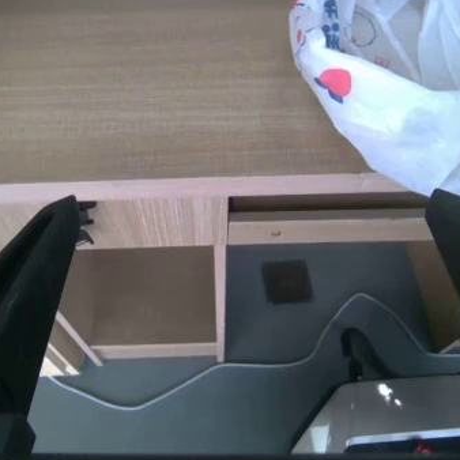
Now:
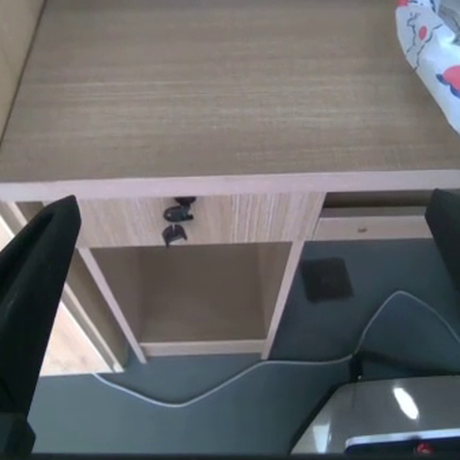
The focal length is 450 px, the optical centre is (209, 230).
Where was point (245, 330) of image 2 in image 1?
[197, 333]
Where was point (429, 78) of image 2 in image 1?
[311, 81]
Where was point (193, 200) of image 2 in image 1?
[94, 205]
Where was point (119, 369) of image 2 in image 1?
[73, 372]
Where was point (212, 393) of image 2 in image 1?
[167, 397]
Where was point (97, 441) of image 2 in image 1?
[49, 444]
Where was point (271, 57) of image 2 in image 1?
[180, 61]
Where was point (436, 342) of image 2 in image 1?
[393, 344]
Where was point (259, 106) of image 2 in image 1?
[160, 110]
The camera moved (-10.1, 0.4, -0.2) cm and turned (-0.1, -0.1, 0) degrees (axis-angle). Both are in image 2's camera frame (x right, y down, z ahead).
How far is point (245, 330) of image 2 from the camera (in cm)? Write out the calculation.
Same point in image 1: (197, 333)
Lens distortion: small
With the camera's turn undone = (197, 333) rotated by (0.1, 0.1, 0) degrees = (198, 332)
Shift in x = 198 − 245 = -47 px
Pixels from centre = 198 − 209 = -11 px
Depth = (focal length × move right − pixels from centre × move ahead) / shift = (450 × (-10.1) − (-11) × (-0.2)) / (-47) = (-4545 − 2.2) / (-47) = -4547.2 / (-47) = 96.7 cm
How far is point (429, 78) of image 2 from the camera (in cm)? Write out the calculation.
Same point in image 1: (311, 81)
Lens distortion: small
With the camera's turn undone = (311, 81) rotated by (0.1, 0.1, 0) degrees = (312, 80)
Shift in x = 312 − 429 = -117 px
Pixels from centre = 312 − 209 = 103 px
Depth = (focal length × move right − pixels from centre × move ahead) / shift = (450 × (-10.1) − 103 × (-0.2)) / (-117) = (-4545 − (-20.6)) / (-117) = -4524.4 / (-117) = 38.7 cm
